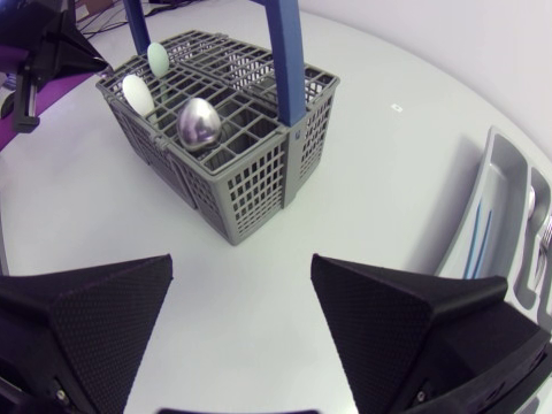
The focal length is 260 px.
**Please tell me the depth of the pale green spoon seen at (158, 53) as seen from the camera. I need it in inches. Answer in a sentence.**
I'd say 7.6 in.

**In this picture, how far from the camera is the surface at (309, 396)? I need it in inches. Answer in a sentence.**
The depth is 7.2 in.

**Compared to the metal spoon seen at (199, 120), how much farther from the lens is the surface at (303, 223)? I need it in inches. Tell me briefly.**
4.8 in farther.

